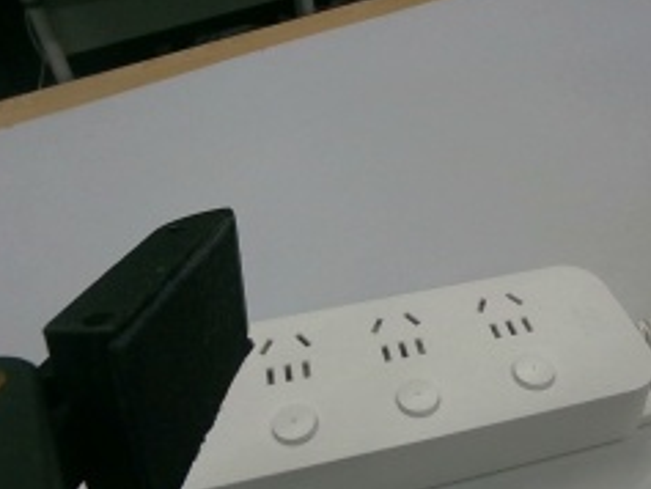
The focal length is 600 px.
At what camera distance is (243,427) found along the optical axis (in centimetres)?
20.3

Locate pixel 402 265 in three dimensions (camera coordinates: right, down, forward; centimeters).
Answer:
(4.0, 1.1, 30.1)

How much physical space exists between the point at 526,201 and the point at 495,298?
11.7cm

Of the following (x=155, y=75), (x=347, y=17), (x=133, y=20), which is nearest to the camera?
(x=155, y=75)

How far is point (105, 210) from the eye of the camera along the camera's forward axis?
1.220ft

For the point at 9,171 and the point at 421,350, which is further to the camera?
the point at 9,171

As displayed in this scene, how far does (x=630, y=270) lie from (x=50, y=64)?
1907 millimetres

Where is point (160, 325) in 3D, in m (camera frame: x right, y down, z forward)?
(-0.021, 0.011, 0.081)

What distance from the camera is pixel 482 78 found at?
18.18 inches

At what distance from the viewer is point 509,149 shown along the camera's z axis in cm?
37.5

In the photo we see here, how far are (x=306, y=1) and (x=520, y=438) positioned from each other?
1.950 m

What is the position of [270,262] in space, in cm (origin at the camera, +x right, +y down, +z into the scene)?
(-2.7, 0.9, 31.6)

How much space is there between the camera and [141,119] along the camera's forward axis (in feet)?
1.520

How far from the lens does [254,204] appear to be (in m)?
0.359

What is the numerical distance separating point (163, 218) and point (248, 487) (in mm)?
202

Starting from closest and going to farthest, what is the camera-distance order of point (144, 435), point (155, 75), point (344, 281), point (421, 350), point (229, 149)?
1. point (144, 435)
2. point (421, 350)
3. point (344, 281)
4. point (229, 149)
5. point (155, 75)

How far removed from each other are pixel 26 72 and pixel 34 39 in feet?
0.337

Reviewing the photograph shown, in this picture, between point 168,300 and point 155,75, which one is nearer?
point 168,300

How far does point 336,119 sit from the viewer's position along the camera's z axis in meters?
0.431

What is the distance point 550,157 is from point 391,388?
0.222 metres

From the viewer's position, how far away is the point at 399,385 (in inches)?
8.15

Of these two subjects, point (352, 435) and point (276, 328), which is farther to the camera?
point (276, 328)

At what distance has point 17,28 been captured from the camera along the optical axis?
184.6cm
